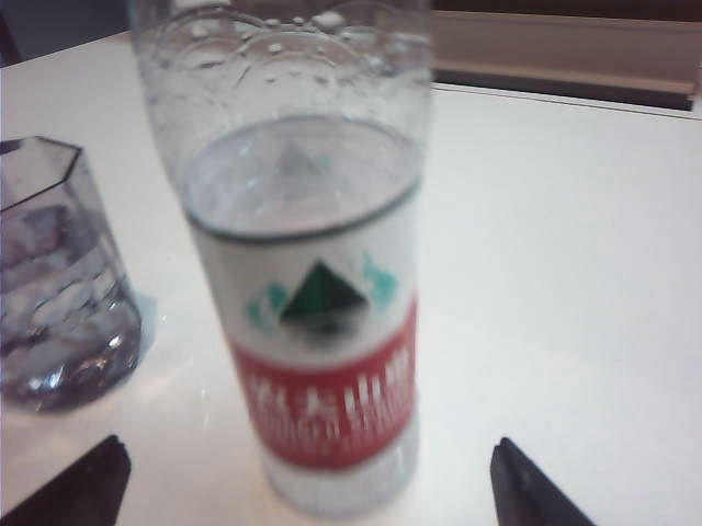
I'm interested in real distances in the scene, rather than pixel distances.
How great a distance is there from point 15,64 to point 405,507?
999mm

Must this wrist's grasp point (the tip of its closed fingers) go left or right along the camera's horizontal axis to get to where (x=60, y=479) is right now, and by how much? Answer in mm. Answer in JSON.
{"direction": "left", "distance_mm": 40}

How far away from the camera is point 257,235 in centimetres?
9.4

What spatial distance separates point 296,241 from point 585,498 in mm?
151

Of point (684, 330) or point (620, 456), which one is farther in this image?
point (684, 330)

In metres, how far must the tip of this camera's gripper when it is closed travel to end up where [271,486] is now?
0.108

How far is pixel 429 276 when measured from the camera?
0.286 m

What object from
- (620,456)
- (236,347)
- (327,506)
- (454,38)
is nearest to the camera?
(236,347)

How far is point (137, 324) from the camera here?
24.3 centimetres

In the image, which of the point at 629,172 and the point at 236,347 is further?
the point at 629,172

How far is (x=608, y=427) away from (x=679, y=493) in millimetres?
32

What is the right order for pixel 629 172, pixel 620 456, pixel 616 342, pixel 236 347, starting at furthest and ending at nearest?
pixel 629 172 → pixel 616 342 → pixel 620 456 → pixel 236 347

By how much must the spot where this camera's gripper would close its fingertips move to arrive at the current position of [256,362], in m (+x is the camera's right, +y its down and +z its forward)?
(-0.015, -0.013, 0.023)

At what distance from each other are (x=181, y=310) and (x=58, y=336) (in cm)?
7.5

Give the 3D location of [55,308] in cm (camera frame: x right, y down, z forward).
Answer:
(-12.2, 1.9, 20.3)

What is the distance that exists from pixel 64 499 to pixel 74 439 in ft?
0.532

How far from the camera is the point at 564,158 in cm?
39.2

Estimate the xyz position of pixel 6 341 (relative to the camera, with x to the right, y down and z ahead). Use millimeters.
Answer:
(-141, 32, 201)

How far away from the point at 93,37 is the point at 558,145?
37.42 inches

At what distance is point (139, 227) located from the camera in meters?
0.360

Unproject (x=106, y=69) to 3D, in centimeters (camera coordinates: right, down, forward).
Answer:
(-37.8, -29.0, 75.6)

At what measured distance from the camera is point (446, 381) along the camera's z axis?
8.81 inches

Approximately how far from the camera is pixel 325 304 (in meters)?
0.106

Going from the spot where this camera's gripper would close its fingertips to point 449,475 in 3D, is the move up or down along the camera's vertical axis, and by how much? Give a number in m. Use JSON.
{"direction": "down", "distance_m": 0.043}

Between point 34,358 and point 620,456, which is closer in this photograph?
point 620,456

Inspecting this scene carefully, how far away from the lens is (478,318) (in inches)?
10.05

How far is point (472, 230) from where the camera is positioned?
1.054 ft
